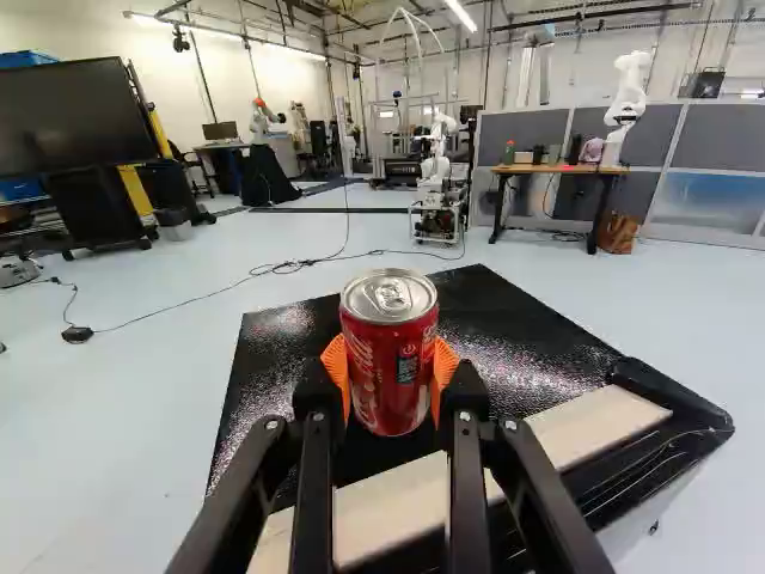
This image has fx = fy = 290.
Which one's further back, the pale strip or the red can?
pale strip
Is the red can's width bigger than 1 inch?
yep
